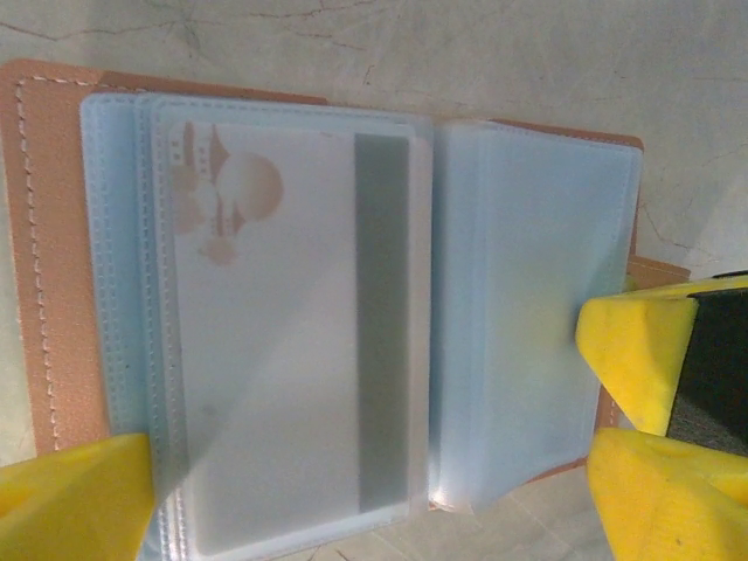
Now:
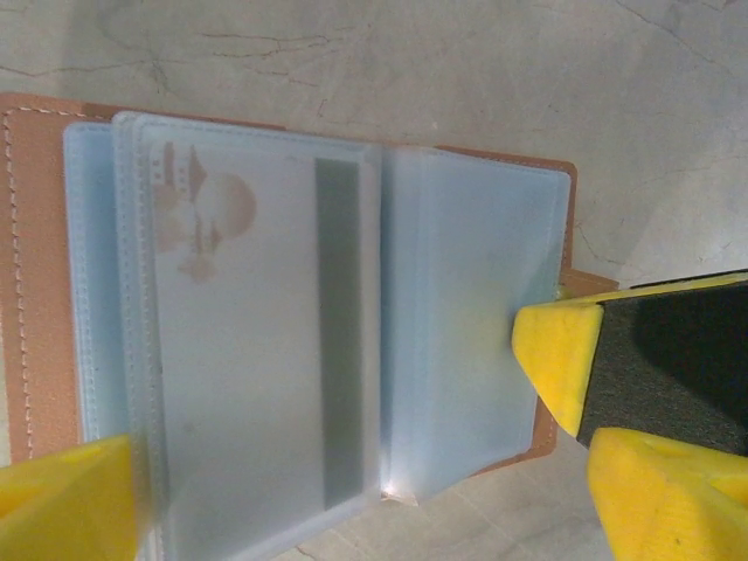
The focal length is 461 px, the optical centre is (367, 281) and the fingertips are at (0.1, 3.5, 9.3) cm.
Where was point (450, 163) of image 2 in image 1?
[509, 138]
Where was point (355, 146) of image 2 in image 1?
[404, 119]
